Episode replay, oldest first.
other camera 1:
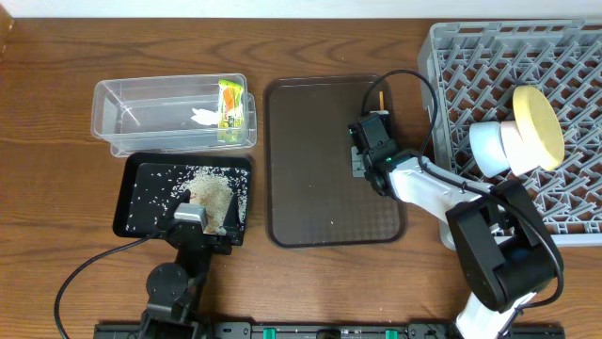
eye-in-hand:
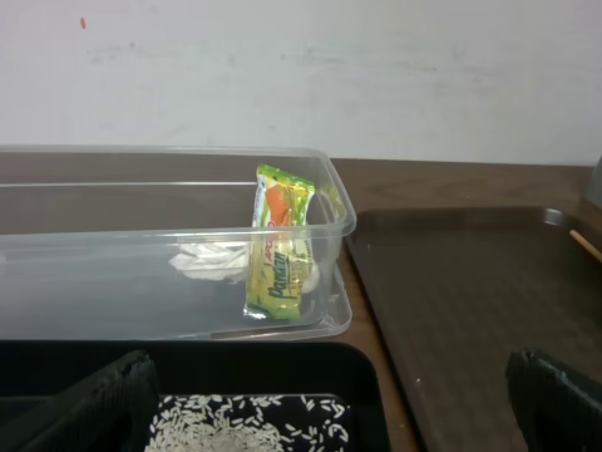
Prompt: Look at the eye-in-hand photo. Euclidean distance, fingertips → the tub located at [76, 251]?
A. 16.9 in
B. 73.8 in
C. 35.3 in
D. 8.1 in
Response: D

